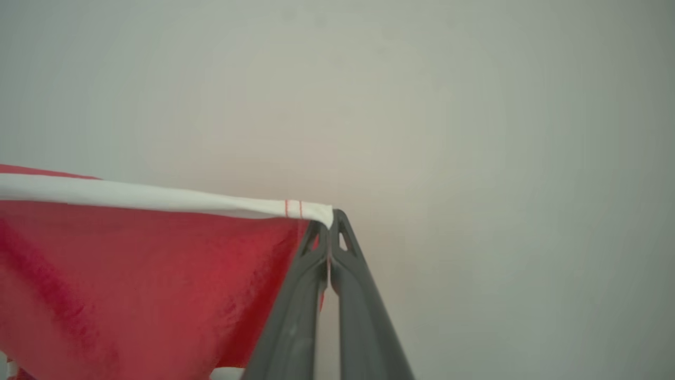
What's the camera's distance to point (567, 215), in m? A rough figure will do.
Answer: Approximately 0.16m.
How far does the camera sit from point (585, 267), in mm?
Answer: Approximately 171mm.
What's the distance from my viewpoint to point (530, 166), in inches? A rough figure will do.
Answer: About 7in.
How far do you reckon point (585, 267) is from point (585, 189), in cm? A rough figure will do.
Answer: Estimated: 6cm.
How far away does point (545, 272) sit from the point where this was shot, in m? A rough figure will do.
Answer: 0.19m.
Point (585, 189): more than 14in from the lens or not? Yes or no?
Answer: no
